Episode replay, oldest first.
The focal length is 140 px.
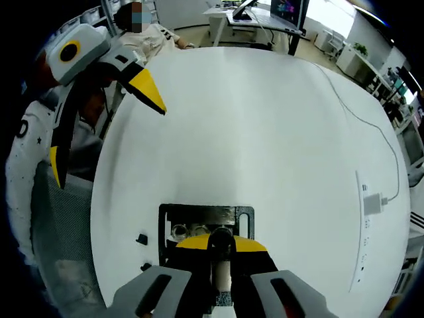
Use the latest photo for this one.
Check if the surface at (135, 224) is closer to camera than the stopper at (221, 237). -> no
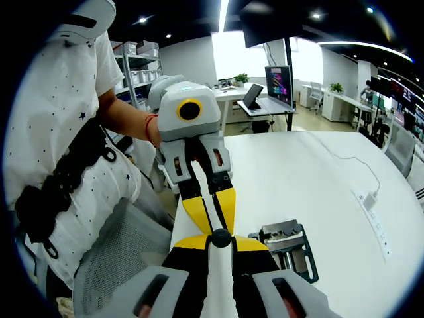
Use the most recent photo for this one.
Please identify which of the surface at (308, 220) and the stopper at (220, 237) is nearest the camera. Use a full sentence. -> Comparing the surface at (308, 220) with the stopper at (220, 237), the nearer to the camera is the stopper at (220, 237).
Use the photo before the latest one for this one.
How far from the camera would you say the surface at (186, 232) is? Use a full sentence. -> The estimated depth of the surface at (186, 232) from the camera is 139 mm.
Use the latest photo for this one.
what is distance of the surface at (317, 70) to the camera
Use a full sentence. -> Relative to the camera, the surface at (317, 70) sits at a depth of 2795 mm.
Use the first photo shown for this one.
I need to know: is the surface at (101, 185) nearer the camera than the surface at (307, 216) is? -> no
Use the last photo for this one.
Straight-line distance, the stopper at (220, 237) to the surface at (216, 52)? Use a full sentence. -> The stopper at (220, 237) and the surface at (216, 52) are 4442 mm apart.
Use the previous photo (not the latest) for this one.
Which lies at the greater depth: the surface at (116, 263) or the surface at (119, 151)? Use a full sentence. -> Of the surface at (116, 263) and the surface at (119, 151), the one sitting further away is the surface at (119, 151).
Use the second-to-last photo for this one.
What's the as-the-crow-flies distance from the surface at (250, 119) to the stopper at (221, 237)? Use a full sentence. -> The direct distance between the surface at (250, 119) and the stopper at (221, 237) works out to 201 mm.
